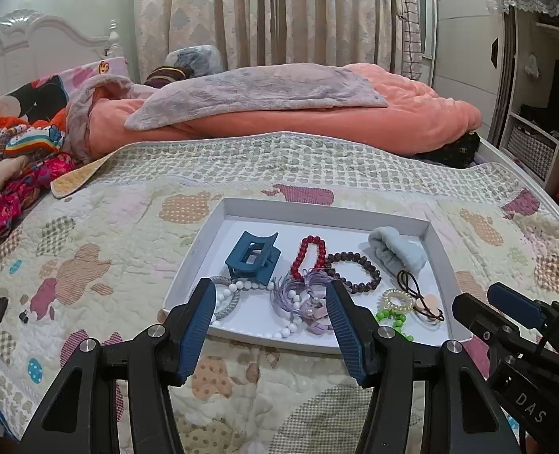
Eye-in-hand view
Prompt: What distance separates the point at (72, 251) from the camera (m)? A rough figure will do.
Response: The depth is 0.31 m.

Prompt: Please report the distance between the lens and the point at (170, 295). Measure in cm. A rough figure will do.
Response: Roughly 24 cm.

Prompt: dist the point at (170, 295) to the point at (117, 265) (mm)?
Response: Around 141 mm.

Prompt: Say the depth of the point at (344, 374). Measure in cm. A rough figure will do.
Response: The depth is 20 cm.

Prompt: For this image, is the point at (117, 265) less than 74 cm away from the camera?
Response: Yes.

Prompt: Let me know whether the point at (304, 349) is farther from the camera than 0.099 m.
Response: Yes.

